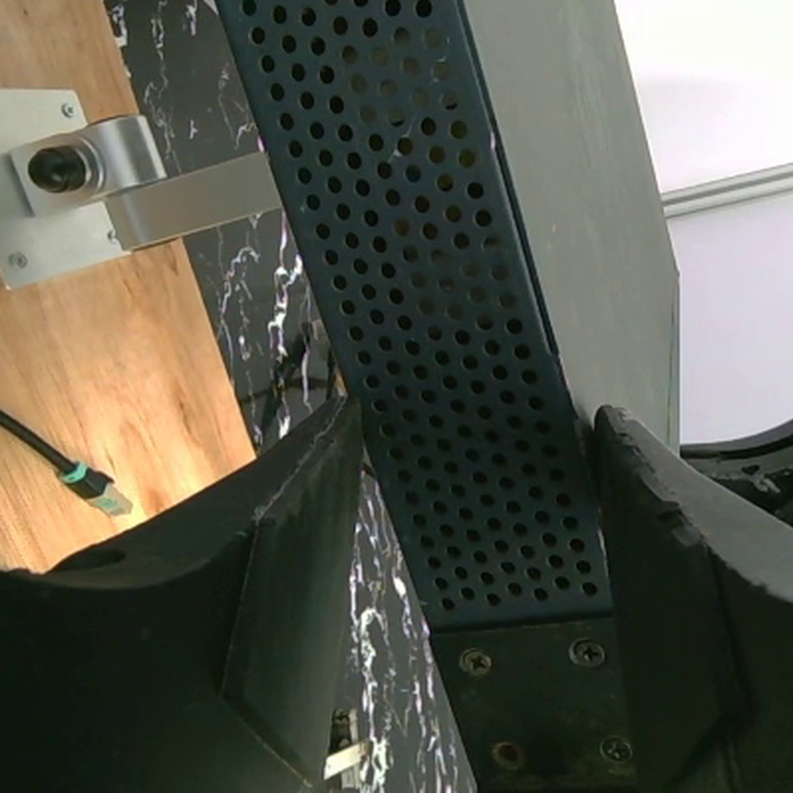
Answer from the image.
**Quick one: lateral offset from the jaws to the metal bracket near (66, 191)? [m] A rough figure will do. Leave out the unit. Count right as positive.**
-0.21

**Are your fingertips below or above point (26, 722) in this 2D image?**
above

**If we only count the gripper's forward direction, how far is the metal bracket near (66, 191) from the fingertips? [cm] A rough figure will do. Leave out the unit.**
22

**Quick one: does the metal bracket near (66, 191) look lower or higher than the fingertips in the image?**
higher

